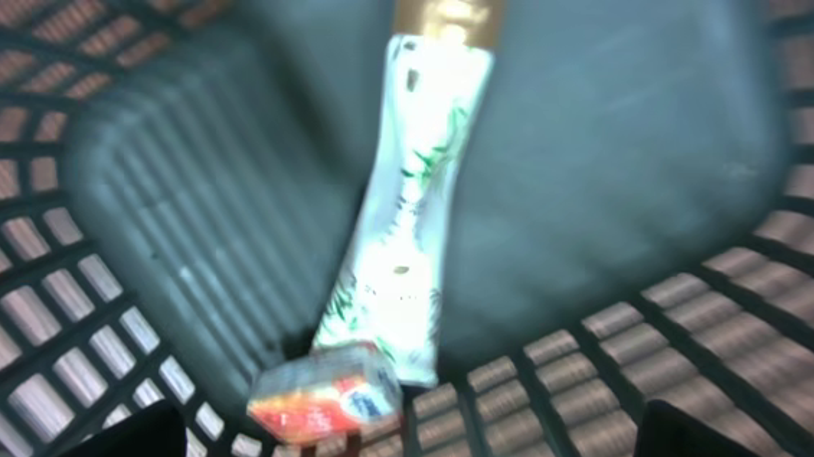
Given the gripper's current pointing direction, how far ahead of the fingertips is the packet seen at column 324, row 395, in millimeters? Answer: 122mm
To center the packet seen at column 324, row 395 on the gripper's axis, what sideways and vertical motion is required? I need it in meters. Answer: Left: 0.04m, down: 0.10m
